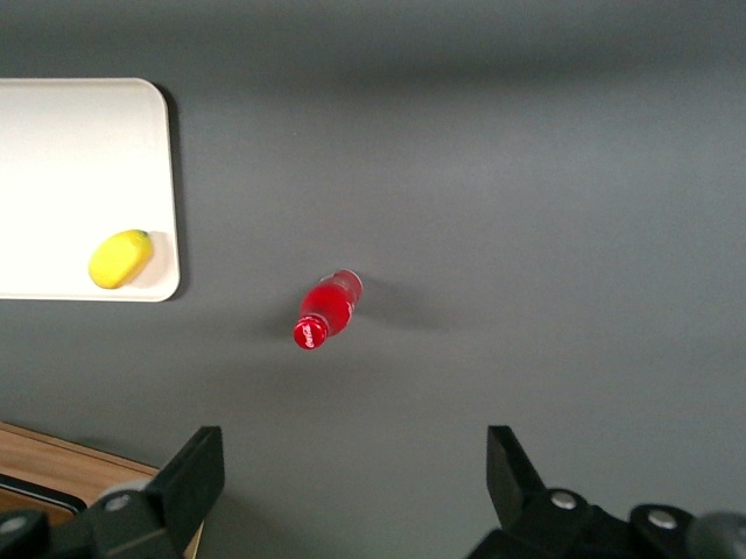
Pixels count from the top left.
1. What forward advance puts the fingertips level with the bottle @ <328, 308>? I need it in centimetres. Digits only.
27.5
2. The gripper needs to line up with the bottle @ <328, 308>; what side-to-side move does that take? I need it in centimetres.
left by 3.9
